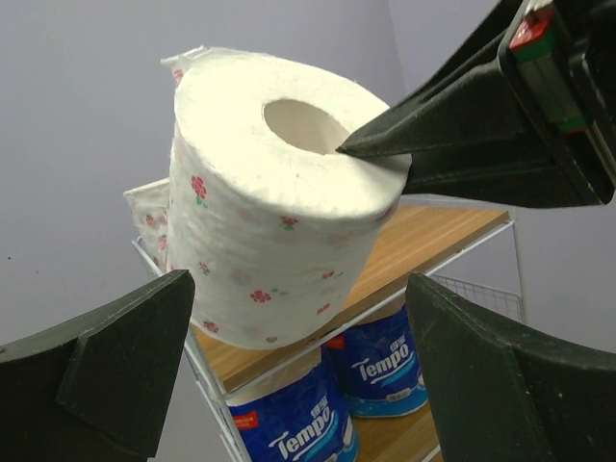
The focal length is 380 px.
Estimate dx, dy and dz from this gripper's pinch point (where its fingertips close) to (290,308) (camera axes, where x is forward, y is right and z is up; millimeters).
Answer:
(22, -3, -14)

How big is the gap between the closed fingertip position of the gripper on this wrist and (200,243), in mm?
42

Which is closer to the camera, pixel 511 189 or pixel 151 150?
pixel 511 189

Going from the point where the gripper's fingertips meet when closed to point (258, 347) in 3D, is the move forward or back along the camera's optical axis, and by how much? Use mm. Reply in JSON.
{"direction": "forward", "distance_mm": 48}

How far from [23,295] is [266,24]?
18.62 inches

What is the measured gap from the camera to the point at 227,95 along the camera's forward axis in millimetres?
150

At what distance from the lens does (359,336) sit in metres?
0.335

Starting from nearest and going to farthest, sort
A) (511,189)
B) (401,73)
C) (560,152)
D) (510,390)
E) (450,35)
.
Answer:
(510,390), (560,152), (511,189), (450,35), (401,73)

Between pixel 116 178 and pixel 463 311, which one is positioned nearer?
pixel 463 311

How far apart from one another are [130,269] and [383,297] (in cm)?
35.8

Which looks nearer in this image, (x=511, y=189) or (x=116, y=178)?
(x=511, y=189)

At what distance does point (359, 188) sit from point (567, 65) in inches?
2.79

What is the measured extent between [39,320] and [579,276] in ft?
2.362

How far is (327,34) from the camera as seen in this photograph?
0.587 meters

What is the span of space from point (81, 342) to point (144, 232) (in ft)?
0.828

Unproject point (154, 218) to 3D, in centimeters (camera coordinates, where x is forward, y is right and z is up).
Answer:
(29.8, -12.4, 1.3)

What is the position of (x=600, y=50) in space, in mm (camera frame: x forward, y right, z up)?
(83, 64, 41)

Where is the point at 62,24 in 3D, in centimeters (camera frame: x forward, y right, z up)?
(42.8, -28.5, 24.2)

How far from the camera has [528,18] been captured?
0.279ft

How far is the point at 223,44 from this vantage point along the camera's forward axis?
51.4 centimetres

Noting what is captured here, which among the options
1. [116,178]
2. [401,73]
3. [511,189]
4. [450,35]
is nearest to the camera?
[511,189]

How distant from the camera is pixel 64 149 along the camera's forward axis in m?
0.442

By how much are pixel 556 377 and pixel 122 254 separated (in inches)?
19.91

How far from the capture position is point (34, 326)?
44.2cm

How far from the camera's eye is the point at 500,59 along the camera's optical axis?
0.092 m

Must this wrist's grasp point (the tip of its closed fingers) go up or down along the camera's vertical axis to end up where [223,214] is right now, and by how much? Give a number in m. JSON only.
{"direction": "up", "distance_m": 0.026}

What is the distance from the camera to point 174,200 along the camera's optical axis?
0.160 meters
